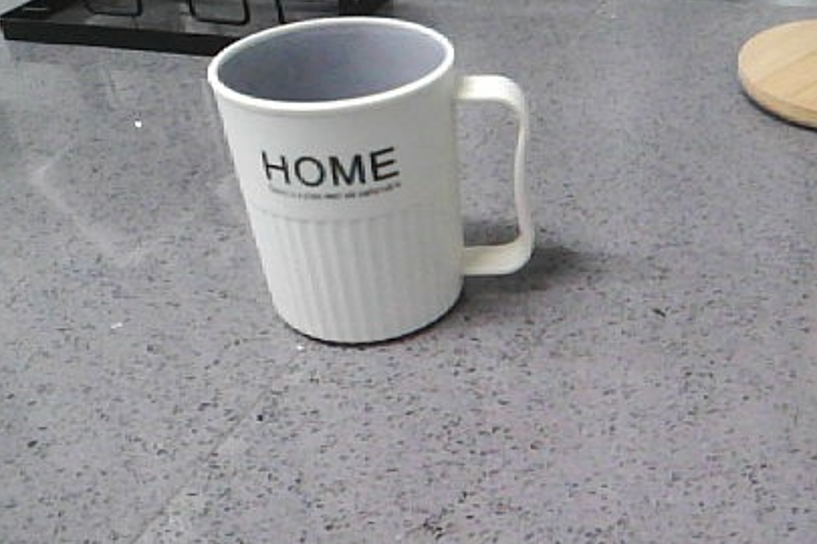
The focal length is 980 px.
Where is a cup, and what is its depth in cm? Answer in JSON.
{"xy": [335, 105], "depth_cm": 28.8}
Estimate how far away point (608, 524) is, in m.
0.286
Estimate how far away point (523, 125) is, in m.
0.340
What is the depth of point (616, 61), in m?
0.563
